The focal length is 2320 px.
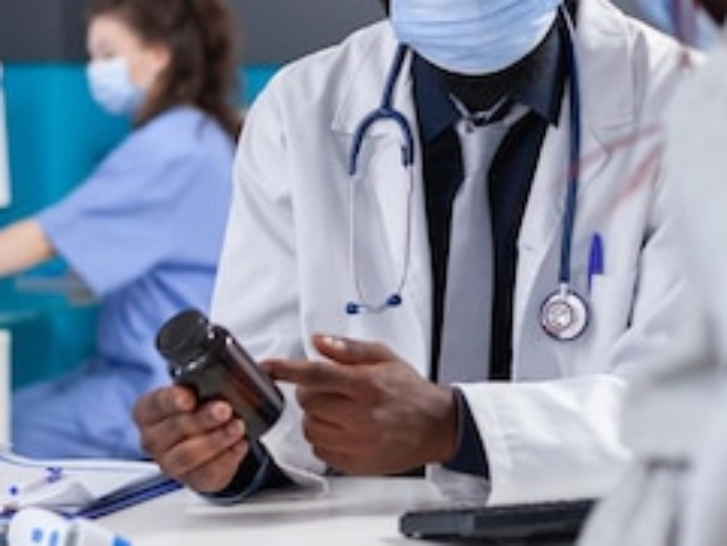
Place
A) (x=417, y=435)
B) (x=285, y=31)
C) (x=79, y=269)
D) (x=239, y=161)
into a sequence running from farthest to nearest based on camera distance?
1. (x=285, y=31)
2. (x=79, y=269)
3. (x=239, y=161)
4. (x=417, y=435)

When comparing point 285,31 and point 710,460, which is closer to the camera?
point 710,460

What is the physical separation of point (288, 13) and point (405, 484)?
3.36m

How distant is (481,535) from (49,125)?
12.2 feet

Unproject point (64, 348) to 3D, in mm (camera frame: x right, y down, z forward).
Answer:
(-677, 171, 5298)

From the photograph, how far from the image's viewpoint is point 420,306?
2.02 metres

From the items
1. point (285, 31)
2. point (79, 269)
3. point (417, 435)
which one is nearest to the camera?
point (417, 435)

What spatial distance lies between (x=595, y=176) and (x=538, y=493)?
0.36 meters

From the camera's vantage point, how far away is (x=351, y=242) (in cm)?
204

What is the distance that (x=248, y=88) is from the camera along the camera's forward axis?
205 inches

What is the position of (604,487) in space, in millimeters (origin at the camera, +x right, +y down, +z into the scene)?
(182, 161, 1752)

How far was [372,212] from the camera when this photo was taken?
2043 mm

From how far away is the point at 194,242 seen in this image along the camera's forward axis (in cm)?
407

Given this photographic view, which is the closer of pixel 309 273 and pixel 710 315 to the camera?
pixel 710 315

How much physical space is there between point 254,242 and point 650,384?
1108 mm

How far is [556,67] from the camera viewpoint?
6.71 feet

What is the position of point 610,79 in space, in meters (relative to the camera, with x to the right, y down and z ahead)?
(0.22, -0.17, 2.04)

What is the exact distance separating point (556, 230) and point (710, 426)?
1078 millimetres

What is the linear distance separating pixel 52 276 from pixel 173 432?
11.5ft

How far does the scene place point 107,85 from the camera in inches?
182

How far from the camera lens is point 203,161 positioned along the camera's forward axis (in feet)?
13.3

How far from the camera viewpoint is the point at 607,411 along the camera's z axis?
177 cm

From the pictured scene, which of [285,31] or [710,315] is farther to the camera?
[285,31]
